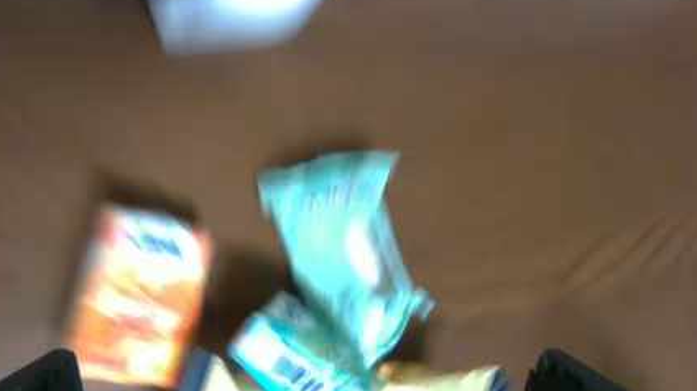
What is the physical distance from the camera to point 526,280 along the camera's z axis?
0.424 meters

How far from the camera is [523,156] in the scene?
1.431ft

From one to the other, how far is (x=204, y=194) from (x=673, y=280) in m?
0.482

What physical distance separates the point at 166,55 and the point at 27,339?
156 millimetres

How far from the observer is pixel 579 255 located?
0.465 meters

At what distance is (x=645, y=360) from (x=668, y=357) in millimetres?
39

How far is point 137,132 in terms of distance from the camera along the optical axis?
10.41 inches

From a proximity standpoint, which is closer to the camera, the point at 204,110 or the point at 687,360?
the point at 204,110

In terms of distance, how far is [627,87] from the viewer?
0.534 metres

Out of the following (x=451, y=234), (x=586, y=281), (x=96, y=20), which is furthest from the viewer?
(x=586, y=281)

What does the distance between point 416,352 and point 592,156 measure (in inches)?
10.07

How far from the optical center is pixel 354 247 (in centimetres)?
29.0

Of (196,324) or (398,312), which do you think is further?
(398,312)

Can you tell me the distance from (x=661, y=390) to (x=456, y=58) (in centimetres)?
37.0

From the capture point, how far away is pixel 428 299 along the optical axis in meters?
0.365

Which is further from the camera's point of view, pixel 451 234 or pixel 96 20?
pixel 451 234

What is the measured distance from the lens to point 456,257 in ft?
1.259

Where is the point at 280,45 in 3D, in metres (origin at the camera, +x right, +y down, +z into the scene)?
(-0.042, -0.090, 0.318)

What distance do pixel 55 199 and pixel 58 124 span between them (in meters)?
0.036

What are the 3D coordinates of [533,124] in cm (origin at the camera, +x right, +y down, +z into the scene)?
(14.8, -5.8, 44.7)

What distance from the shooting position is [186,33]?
0.280 meters

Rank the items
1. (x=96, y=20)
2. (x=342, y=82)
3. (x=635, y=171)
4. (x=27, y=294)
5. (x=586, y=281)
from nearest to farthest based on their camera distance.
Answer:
(x=27, y=294), (x=96, y=20), (x=342, y=82), (x=586, y=281), (x=635, y=171)

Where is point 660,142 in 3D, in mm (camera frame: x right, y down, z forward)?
(310, -54, 560)
